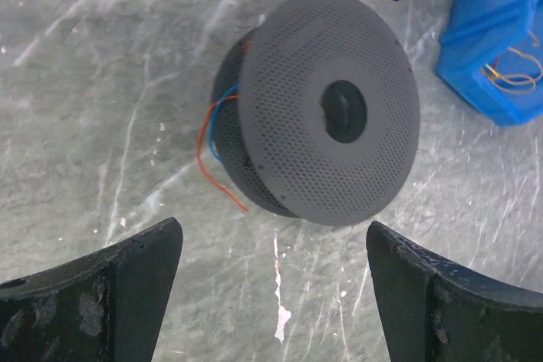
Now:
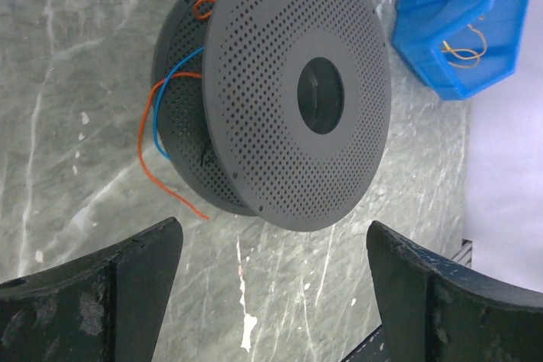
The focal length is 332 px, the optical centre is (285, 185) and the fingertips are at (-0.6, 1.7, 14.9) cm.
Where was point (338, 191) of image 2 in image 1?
[361, 194]
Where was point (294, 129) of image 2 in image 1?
[315, 136]
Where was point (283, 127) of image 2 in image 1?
[304, 133]
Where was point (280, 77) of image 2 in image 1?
[303, 94]
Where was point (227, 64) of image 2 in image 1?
[257, 83]
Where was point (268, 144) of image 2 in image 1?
[290, 146]
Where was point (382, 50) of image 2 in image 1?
[407, 74]
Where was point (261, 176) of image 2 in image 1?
[283, 171]
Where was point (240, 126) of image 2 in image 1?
[266, 129]
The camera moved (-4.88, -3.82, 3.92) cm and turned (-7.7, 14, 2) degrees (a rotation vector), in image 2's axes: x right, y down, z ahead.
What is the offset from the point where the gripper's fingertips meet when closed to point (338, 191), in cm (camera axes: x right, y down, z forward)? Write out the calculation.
Same point in image 1: (361, 194)
Lens distortion: small
Without the rotation = (361, 194) rotated by (7.7, -14, -2) degrees = (278, 148)
Disparity in x = 278 - 338 = -60 px
Pixels from centre = 278 - 285 = -7 px
Depth = (focal length * move right - pixels from centre * move ahead) / disparity = (332 * (-4.88) - (-7) * 3.92) / (-60) = (-1620.16 - (-27.44)) / (-60) = -1592.72 / (-60) = 26.5 cm
Right of the camera = (x - centre x) * depth / focal length = (338 - 285) * 26.5 / 332 = 4.2 cm
Down from the camera = (y - centre y) * depth / focal length = (191 - 185) * 26.5 / 332 = 0.5 cm
Offset = (right, down, depth) - fingertips = (4.2, 0.5, 26.5) - (-0.6, 1.7, 14.9) = (4.8, -1.2, 11.6) cm
Between the fingers? no
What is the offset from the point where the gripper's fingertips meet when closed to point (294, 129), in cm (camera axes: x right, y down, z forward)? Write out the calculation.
Same point in image 1: (315, 136)
Lens distortion: small
Without the rotation = (315, 136) rotated by (7.7, -14, -2) degrees = (230, 89)
Disparity in x = 230 - 294 = -64 px
Pixels from centre = 230 - 285 = -55 px
Depth = (focal length * move right - pixels from centre * move ahead) / disparity = (332 * (-4.88) - (-55) * 3.92) / (-64) = (-1620.16 - (-215.6)) / (-64) = -1404.56 / (-64) = 21.9 cm
Right of the camera = (x - centre x) * depth / focal length = (294 - 285) * 21.9 / 332 = 0.6 cm
Down from the camera = (y - centre y) * depth / focal length = (129 - 185) * 21.9 / 332 = -3.7 cm
Offset = (right, down, depth) - fingertips = (0.6, -3.7, 21.9) - (-0.6, 1.7, 14.9) = (1.2, -5.4, 7.0) cm
Between the fingers? no
